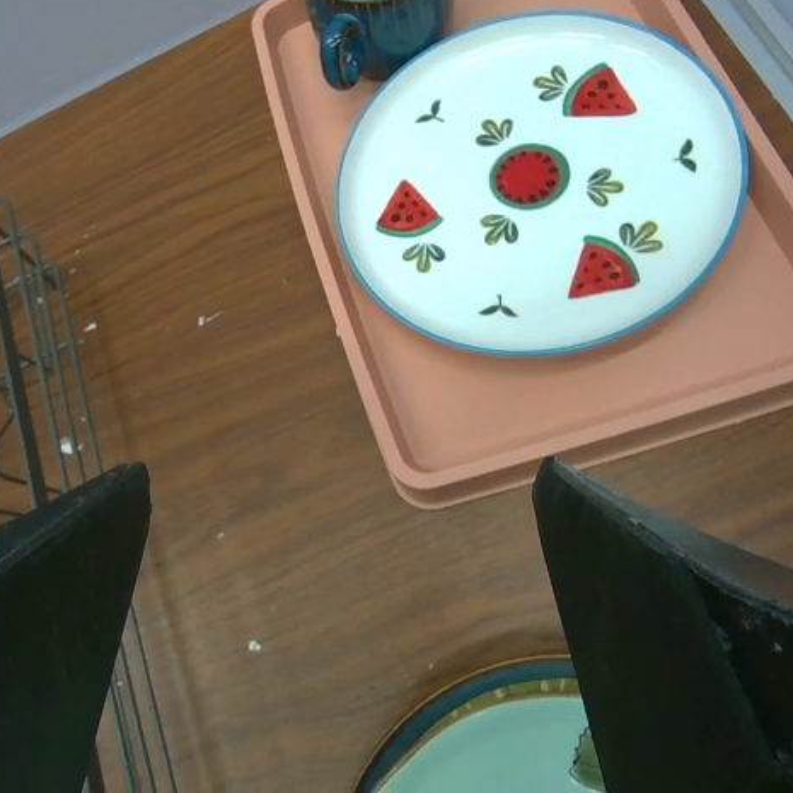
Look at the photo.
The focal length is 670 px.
If we only count the gripper's forward direction, how far is the mug from the fingertips?
A. 52.0 inches
B. 107.9 inches
C. 12.1 inches
D. 25.1 inches
Answer: C
Check whether the end effector's approach axis comes within 0.5 inches of the mug.
A. No
B. Yes
Answer: A
Figure out whether the watermelon-patterned plate @ (543, 183) lies left or right of the hand.
A. left
B. right
Answer: B
What's the z-distance of the watermelon-patterned plate @ (543, 183) from the camera?
A. 14.1 inches
B. 8.1 inches
Answer: A
